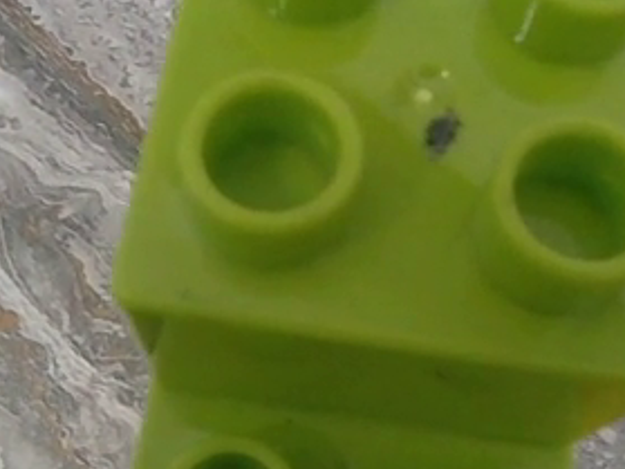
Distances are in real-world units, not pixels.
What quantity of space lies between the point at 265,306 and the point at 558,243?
2.1 cm

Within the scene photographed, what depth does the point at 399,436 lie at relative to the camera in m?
0.07

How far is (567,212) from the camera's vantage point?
62 mm

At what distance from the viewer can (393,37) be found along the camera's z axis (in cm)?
6.6

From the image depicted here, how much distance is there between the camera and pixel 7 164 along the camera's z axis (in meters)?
0.19

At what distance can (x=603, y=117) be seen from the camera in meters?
0.06

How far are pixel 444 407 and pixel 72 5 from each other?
0.538 ft

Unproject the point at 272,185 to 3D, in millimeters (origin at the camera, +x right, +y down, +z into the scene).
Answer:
(-3, -3, 61)

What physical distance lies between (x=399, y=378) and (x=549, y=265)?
14 mm

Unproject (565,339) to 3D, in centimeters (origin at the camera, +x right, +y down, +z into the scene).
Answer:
(1.7, 0.7, 5.8)

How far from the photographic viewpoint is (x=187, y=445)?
6.9cm

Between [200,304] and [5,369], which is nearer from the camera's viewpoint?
[200,304]

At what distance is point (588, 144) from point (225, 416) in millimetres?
35

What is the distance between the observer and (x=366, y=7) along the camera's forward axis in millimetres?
66

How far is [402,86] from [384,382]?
2.1 cm

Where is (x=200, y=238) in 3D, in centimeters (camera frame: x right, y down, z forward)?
(-0.7, 0.0, 5.9)

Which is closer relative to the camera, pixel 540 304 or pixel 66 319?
pixel 540 304

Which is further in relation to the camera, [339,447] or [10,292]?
[10,292]

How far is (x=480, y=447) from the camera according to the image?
70 mm

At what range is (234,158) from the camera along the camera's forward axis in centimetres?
6.2
